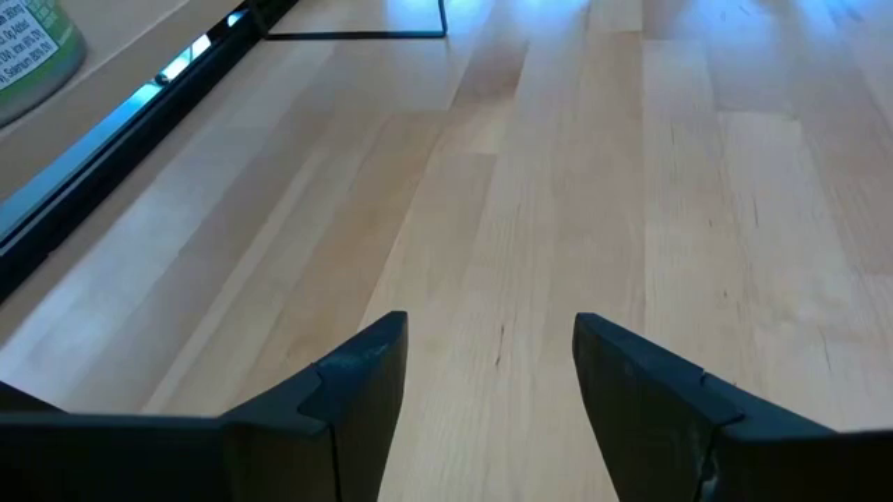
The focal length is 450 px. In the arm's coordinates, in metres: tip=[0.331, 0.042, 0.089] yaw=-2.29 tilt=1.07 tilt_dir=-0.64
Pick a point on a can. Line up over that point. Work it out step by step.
Can: at (42, 41)
Going straight down, the gripper lands at: (510, 460)
Error right in the image: about -0.117 m
Error up in the image: about 0.069 m
Image right, in the arm's axes = (cos(yaw), sin(yaw)) = (cos(-2.29), sin(-2.29)) = (-0.659, -0.752)
Image up, in the arm's axes = (-sin(yaw), cos(yaw)) = (0.752, -0.659)
Move = error right * image right + error up * image up = -0.117 * (-0.659, -0.752) + 0.069 * (0.752, -0.659) = (0.129, 0.043) m
Goal = tip + move = (0.331, 0.042) + (0.129, 0.043) = (0.460, 0.085) m
Length of the move = sqrt(0.129^2 + 0.043^2) = 0.136 m
Lined up already (within 0.02 m)? 0.136 >= 0.02, so no
